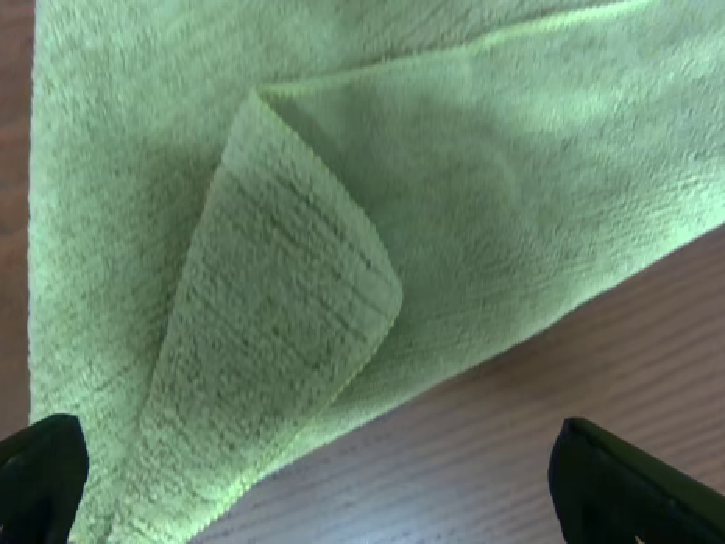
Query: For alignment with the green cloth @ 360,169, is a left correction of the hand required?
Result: no
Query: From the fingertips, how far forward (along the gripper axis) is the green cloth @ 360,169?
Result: about 8.0 centimetres
